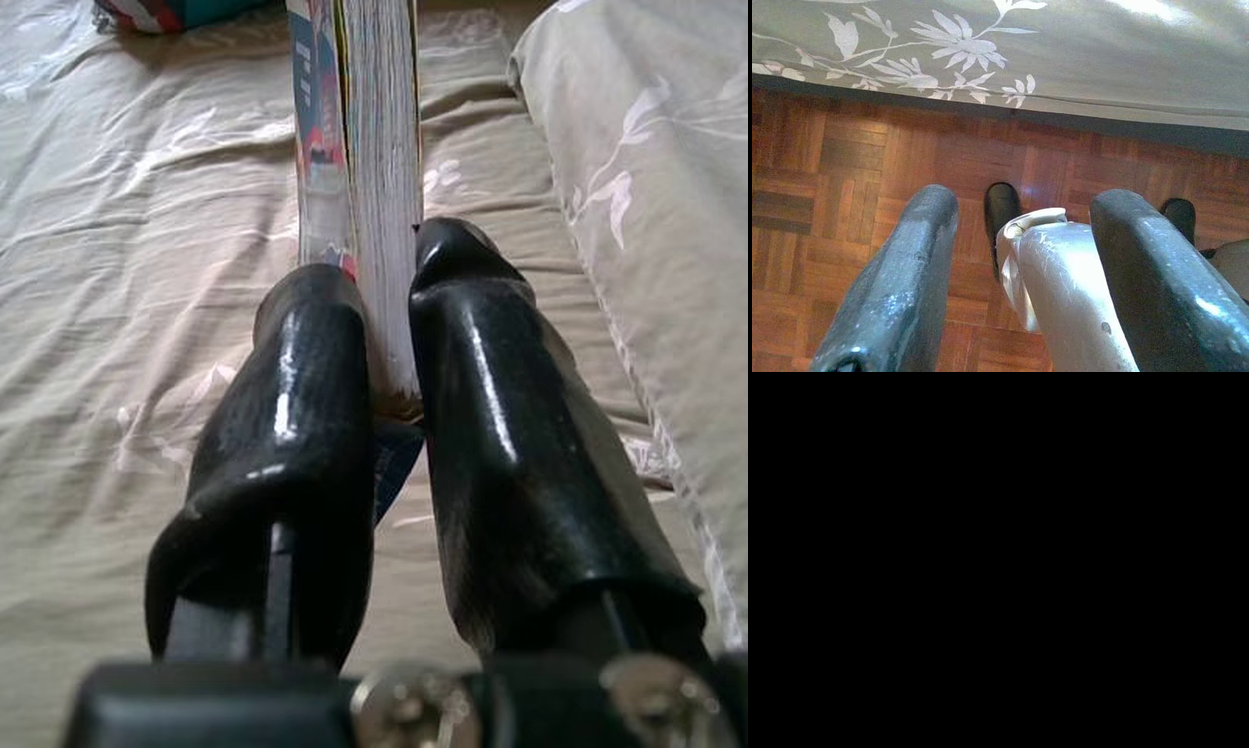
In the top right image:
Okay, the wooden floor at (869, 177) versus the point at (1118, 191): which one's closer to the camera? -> the point at (1118, 191)
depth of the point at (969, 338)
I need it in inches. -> approx. 26.6 in
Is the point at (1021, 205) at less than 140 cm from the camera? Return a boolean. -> true
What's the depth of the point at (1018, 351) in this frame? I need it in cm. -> approx. 67.1 cm
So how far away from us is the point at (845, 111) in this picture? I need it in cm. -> approx. 64.5 cm
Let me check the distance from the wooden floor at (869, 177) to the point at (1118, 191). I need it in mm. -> approx. 633 mm
